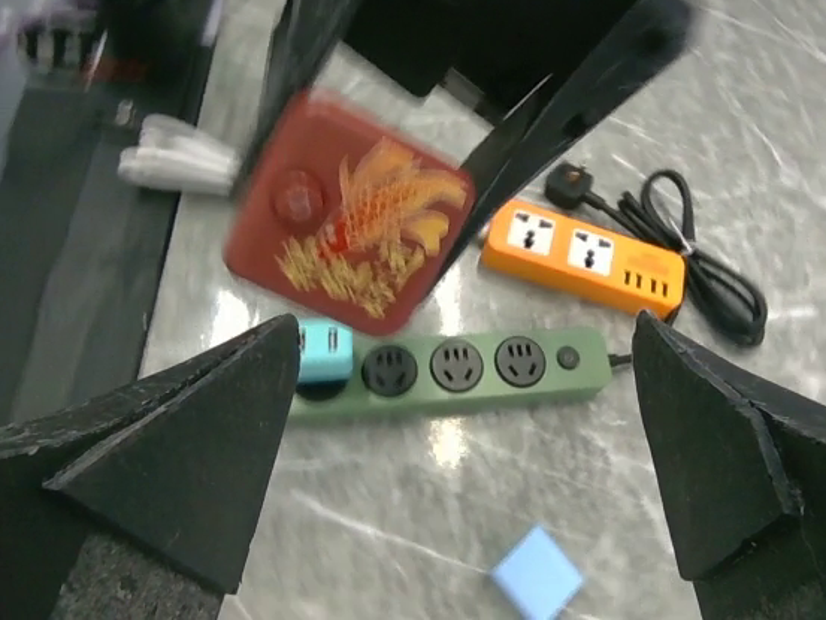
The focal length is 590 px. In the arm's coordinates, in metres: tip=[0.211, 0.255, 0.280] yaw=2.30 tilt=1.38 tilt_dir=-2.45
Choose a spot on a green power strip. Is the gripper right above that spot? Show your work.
Green power strip: at (487, 372)
Spot straight below the gripper: (390, 483)
Offset right in the picture ≈ 0.057 m
Offset up in the picture ≈ 0.070 m
Picture right, in the arm's axes = (cos(yaw), sin(yaw)) = (cos(2.30), sin(2.30)) = (-0.666, 0.746)
Picture up, in the arm's axes = (-sin(yaw), cos(yaw)) = (-0.746, -0.666)
Move = offset right × picture right + offset up × picture up = 0.057 × (-0.666, 0.746) + 0.070 × (-0.746, -0.666) = (-0.090, -0.004) m
Goal = tip + move = (0.211, 0.255) + (-0.090, -0.004) = (0.121, 0.251) m
Distance to move = √((-0.090)² + (-0.004)²) = 0.090 m
Lined up (within 0.02 m)? 0.090 ≥ 0.02, so no
